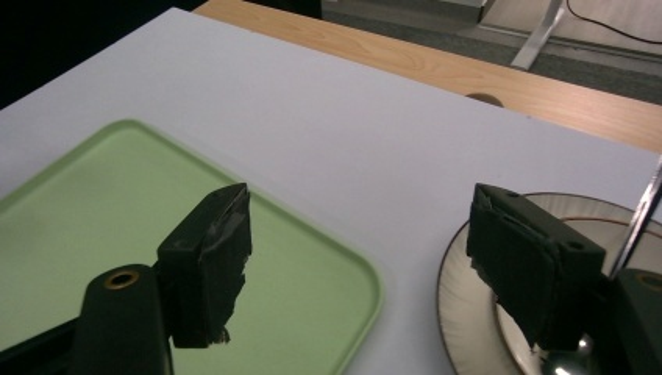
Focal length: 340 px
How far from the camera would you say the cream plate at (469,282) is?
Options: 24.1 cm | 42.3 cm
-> 24.1 cm
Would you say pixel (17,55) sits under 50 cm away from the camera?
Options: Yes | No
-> No
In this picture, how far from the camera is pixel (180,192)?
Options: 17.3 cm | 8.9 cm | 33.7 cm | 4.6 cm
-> 33.7 cm
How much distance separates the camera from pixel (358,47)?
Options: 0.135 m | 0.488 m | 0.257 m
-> 0.488 m
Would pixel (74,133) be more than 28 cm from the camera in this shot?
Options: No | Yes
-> Yes
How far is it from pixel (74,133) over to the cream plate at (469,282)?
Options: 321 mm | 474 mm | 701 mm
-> 474 mm
